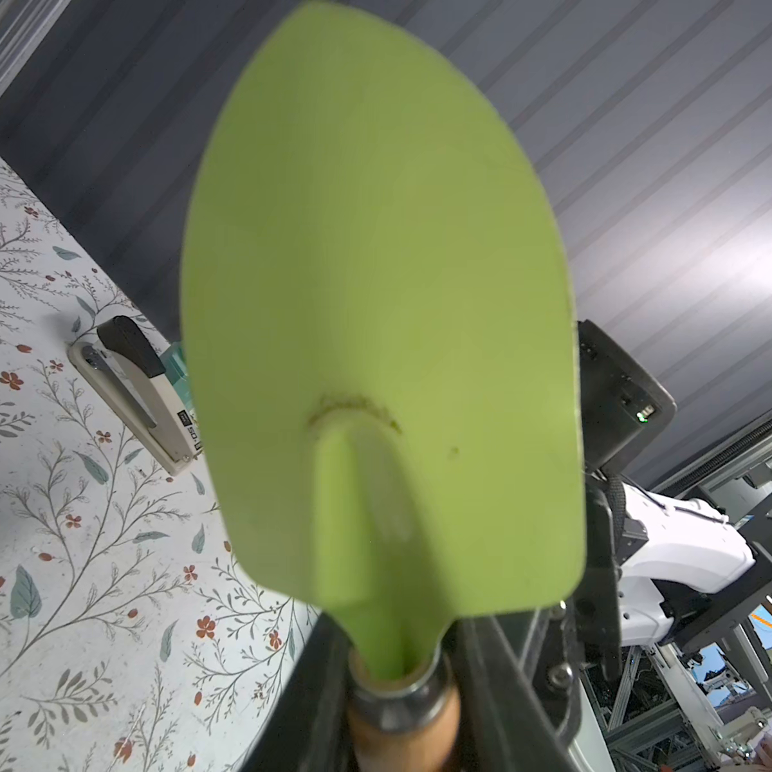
Please check if the stapler's width goes beyond 0.08 m.
Options: No | Yes

No

Estimate how far from the lens the stapler is.
Options: 0.21 m | 0.42 m | 0.10 m

0.42 m

